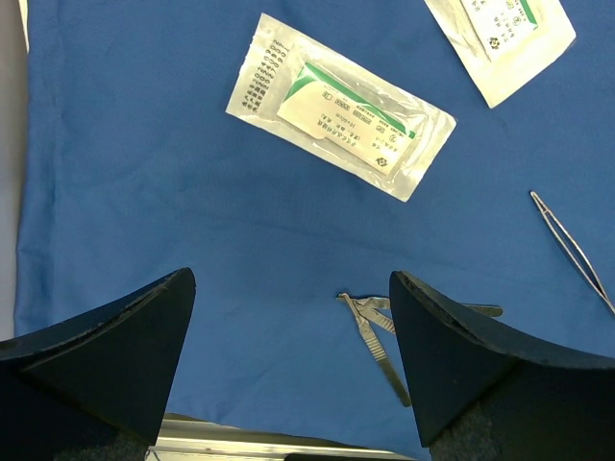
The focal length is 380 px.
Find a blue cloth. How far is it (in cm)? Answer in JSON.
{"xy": [150, 182], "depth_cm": 24.9}
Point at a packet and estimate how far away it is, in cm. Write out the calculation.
Position in the image: (300, 91)
Edges: (244, 62), (433, 157)
Size in pixels = √((433 - 244)² + (157 - 62)²) = 212 px
True size ≈ 12.8 cm
Depth = focal length · true size / size in pixels = 380 · 12.8 / 212 = 22.9 cm
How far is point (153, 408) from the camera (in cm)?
11.0
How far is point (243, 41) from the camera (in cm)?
21.9
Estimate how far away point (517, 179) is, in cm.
24.8
